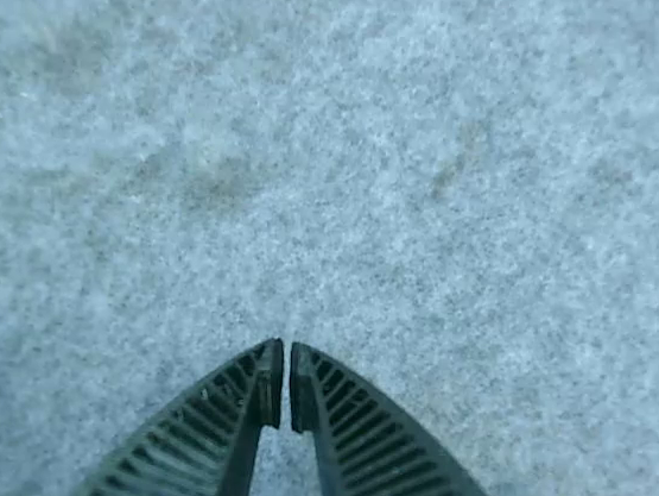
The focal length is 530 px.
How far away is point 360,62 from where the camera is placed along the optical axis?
0.148 metres

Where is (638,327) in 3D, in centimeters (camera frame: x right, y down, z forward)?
(7.7, 2.0, 13.5)

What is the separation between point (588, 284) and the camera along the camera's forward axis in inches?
5.37

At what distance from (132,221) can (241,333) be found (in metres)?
0.042

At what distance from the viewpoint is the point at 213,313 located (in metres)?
0.139

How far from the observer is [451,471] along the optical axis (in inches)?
3.34

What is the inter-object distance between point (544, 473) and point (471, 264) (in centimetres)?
5.3

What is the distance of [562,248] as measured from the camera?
0.138 meters

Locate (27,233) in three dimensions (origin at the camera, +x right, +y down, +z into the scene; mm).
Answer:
(-81, -4, 144)

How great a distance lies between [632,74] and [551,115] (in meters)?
0.025

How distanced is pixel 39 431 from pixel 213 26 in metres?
0.117

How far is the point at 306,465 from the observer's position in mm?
133

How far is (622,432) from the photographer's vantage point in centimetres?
13.1

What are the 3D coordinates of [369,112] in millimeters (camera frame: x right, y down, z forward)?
(11, -37, 146)

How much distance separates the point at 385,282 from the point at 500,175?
4.1 centimetres

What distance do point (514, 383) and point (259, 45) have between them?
112mm

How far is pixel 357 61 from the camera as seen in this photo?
0.486ft

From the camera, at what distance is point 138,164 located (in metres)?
0.145
